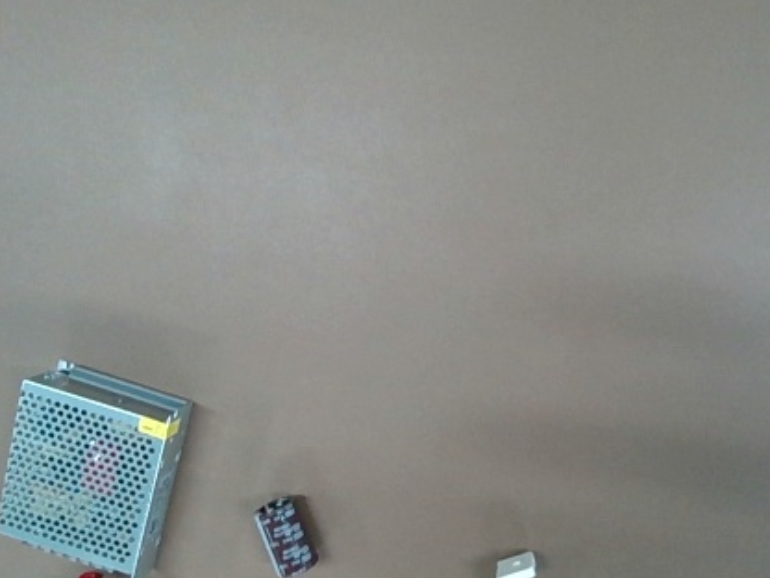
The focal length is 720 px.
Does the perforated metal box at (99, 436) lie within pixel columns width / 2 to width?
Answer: no
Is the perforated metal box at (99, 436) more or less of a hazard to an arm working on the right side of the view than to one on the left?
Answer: less
